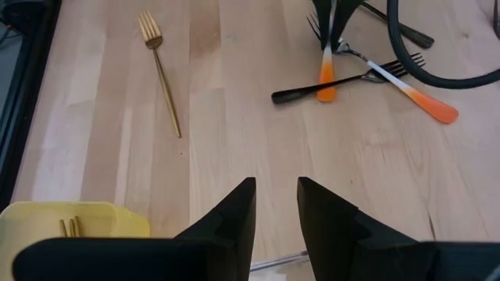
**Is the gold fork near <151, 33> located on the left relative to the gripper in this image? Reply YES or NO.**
YES

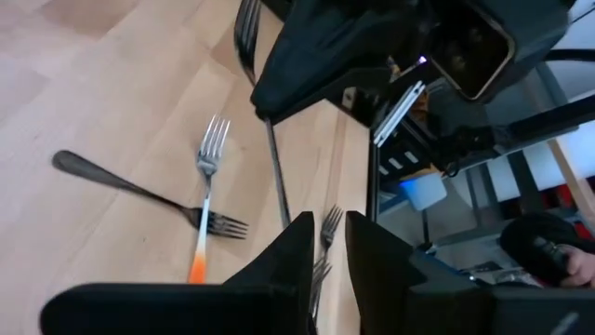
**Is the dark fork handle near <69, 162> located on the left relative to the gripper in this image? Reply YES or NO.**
YES

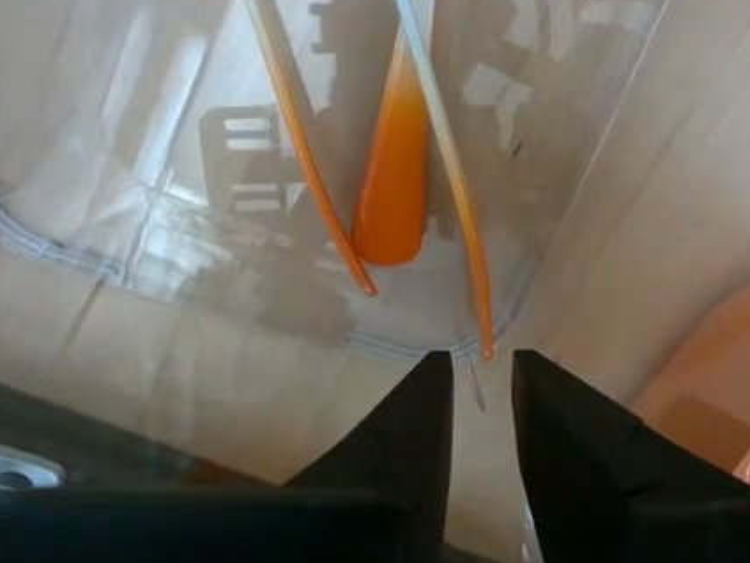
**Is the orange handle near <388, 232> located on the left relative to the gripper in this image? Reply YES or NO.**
YES

